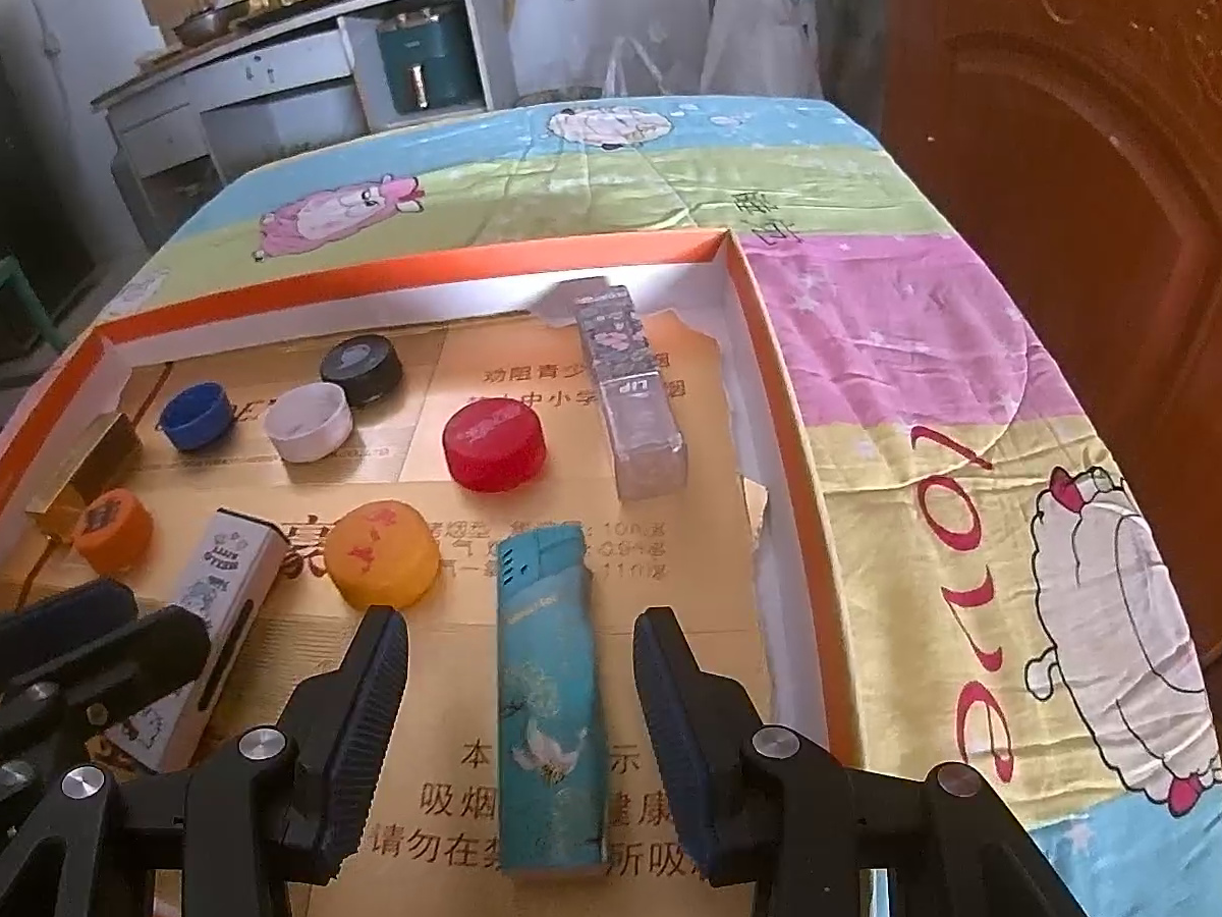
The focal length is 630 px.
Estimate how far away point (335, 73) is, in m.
1.336
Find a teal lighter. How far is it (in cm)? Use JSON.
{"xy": [550, 734], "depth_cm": 12.1}
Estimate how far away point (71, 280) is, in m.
2.108
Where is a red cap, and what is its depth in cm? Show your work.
Position in the image: (494, 444)
Edges: (445, 455), (543, 434)
Size in the image = √((543 − 445)² + (455 − 434)²) = 100 px
Real size ≈ 2.8 cm
Depth = focal length × real size ÷ size in the image = 630 × 2.8 ÷ 100 = 17.6 cm
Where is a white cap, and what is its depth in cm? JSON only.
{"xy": [308, 421], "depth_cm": 20.7}
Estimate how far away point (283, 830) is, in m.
0.066
